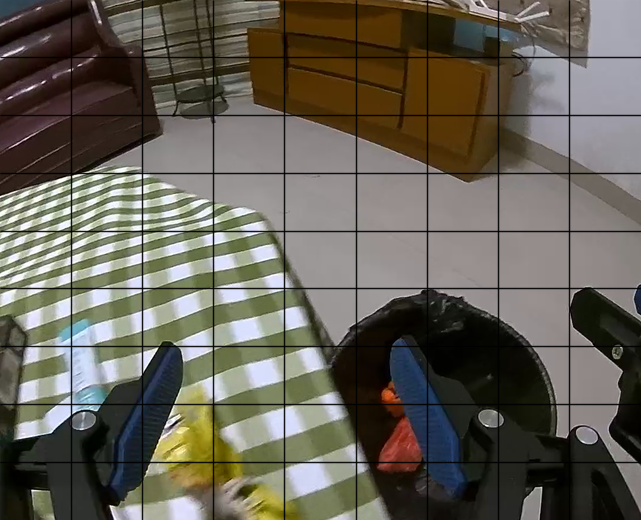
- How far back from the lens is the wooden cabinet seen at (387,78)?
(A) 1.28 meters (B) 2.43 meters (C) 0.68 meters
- A
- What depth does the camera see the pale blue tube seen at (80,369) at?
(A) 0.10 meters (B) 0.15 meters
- B
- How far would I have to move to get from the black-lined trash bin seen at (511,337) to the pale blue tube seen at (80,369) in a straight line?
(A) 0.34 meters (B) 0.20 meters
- A
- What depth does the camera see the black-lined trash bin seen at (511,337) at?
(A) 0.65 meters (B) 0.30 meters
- B
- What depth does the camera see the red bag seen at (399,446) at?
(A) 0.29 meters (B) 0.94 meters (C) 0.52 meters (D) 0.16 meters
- A
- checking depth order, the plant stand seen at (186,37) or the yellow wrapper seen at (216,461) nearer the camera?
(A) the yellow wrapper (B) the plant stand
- A
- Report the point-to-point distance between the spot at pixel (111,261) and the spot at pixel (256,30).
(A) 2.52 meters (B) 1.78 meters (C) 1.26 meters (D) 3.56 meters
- B
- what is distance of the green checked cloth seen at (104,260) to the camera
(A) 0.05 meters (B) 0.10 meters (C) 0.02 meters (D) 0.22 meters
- D
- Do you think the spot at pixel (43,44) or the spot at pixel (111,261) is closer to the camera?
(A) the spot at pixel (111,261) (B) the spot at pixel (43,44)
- A
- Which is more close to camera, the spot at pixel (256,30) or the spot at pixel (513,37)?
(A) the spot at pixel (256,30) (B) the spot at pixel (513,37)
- B
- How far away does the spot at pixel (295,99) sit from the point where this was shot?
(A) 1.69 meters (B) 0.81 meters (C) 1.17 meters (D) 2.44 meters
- A
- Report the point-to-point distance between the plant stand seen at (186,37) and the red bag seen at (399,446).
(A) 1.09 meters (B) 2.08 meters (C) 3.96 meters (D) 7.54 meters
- B
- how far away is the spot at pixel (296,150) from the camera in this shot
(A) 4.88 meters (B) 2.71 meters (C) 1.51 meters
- C
